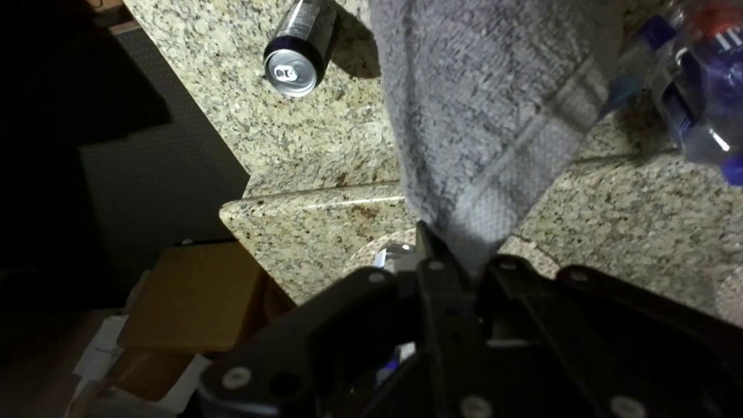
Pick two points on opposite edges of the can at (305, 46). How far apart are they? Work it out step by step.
Real span ≈ 6.2 cm
Opposite edges: (273, 36), (330, 55)
Span in pixels = √((330 − 273)² + (55 − 36)²) = 60 px
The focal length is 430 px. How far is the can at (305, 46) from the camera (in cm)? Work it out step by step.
Distance from the camera = focal length × real span / span in pixels = 430 × 6.2 / 60 = 44.4 cm
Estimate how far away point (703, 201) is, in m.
0.568
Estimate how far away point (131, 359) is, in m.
2.062
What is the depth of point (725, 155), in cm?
44.8
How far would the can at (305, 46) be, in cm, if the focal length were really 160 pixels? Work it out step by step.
Distance from the camera = focal length × real span / span in pixels = 160 × 6.2 / 60 = 16.5 cm
